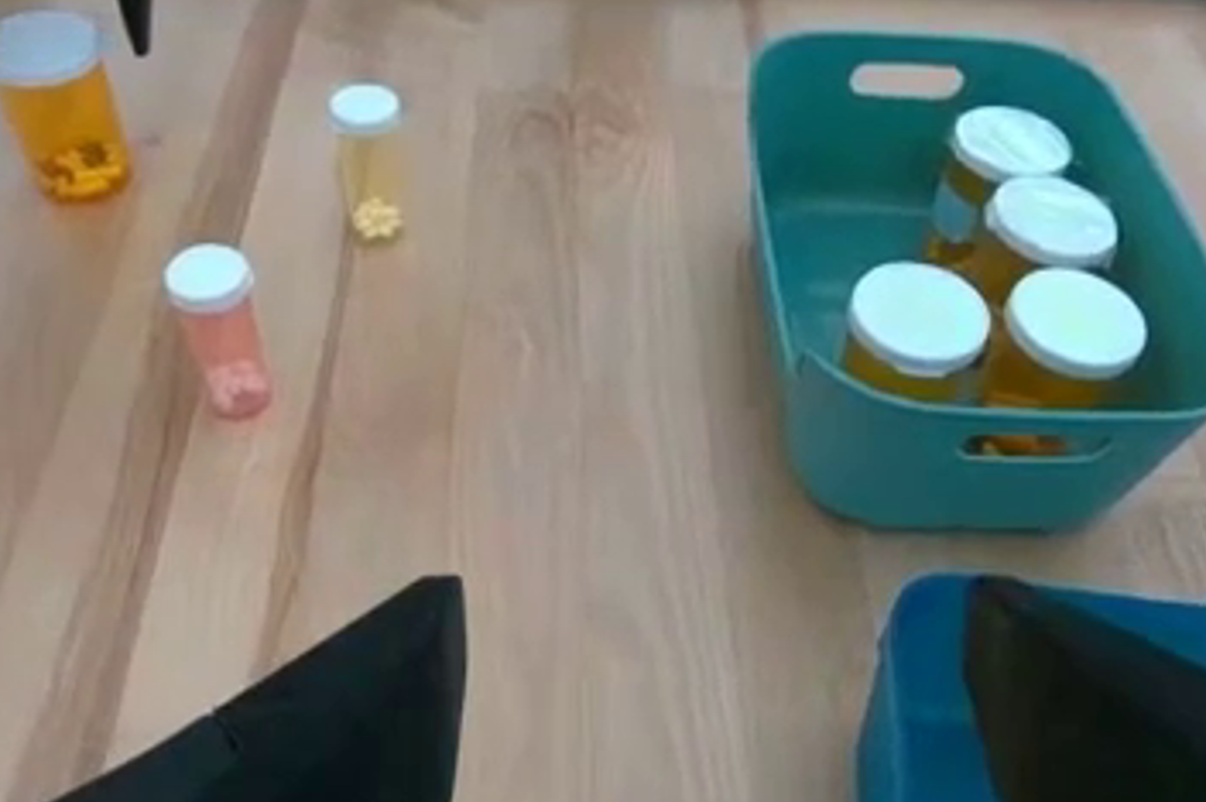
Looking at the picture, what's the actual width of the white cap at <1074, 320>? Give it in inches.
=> 1.7 in
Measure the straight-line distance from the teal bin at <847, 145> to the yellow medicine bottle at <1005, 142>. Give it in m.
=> 0.076 m
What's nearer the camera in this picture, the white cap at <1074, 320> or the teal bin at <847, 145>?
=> The white cap
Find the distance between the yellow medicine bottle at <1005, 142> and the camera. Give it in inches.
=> 16.7 in
